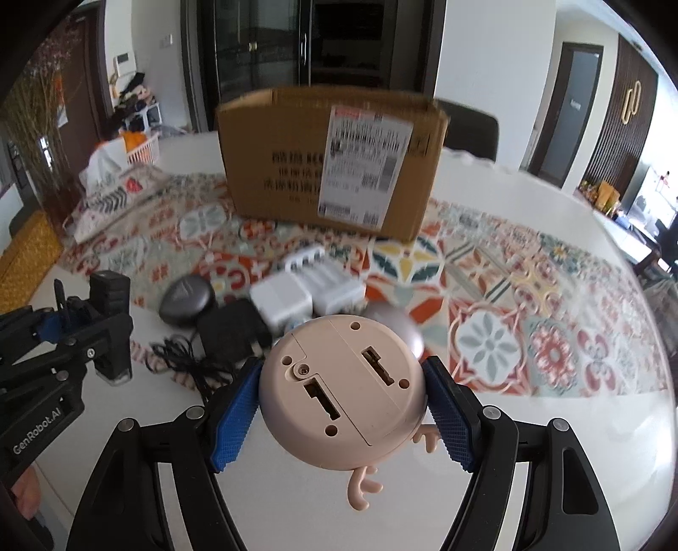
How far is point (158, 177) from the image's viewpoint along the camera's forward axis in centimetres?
36.5

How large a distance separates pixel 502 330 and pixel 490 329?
1.5 centimetres

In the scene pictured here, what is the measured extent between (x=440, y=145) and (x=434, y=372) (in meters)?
0.201

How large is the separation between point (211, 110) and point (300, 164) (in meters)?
1.848

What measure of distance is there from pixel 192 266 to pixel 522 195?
613mm

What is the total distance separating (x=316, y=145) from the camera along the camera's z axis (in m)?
0.218

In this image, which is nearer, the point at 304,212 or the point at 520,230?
the point at 304,212

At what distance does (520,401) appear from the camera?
0.181 m

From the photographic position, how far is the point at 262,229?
30.9 centimetres

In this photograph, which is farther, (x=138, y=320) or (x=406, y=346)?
(x=138, y=320)

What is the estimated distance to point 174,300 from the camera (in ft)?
0.671

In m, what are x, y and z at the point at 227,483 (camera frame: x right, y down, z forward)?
(-0.084, 0.140, 0.138)

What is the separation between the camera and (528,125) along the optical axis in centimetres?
95.9

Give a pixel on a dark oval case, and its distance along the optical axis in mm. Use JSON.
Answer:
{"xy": [187, 297], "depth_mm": 207}

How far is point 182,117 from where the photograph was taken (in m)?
1.304

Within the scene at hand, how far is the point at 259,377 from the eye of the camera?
0.103 meters

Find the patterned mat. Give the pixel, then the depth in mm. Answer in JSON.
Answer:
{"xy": [530, 297], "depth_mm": 259}

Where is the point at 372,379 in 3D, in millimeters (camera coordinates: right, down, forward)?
(11, 34, 96)

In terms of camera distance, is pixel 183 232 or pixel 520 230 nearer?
pixel 183 232
